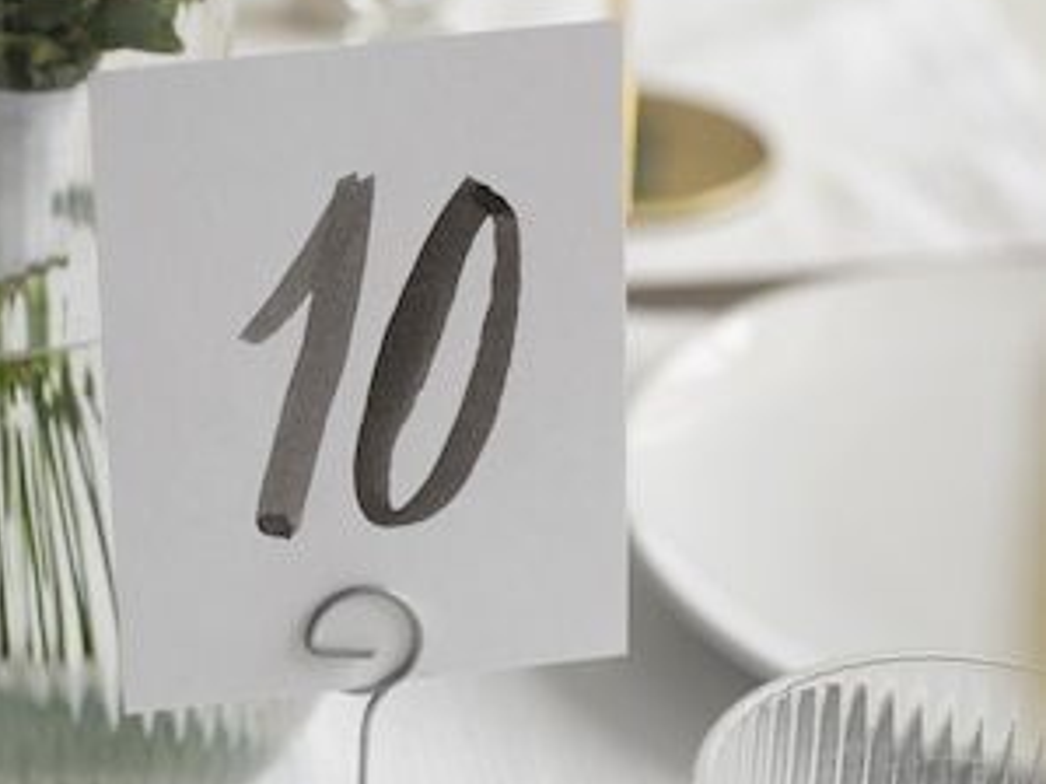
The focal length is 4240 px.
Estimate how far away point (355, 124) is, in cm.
71.9
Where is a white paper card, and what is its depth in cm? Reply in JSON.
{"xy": [365, 355], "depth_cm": 72.8}
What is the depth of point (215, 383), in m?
0.726
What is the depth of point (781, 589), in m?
0.910
